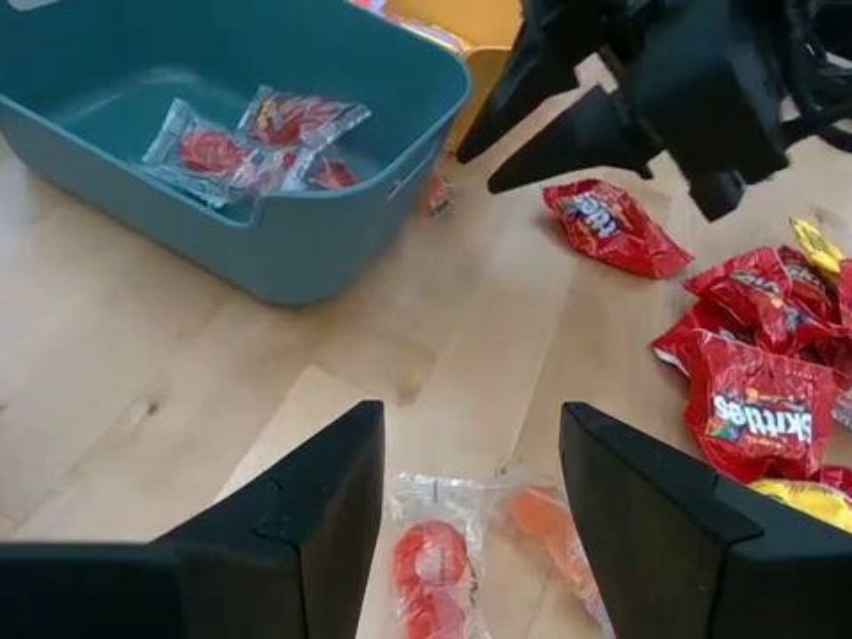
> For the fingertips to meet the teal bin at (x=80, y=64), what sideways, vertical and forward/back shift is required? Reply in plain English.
Head 19.4 centimetres left, 8.2 centimetres up and 22.8 centimetres forward.
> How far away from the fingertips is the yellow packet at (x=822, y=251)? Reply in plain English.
Distance is 32.6 centimetres.
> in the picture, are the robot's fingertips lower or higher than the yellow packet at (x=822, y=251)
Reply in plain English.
The robot's fingertips are lower in the picture.
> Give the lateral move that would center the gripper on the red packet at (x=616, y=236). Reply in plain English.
Probably 9.6 centimetres right.
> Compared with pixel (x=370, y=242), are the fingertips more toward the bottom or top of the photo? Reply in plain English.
The fingertips are nearer the bottom of the photo than pixel (x=370, y=242).
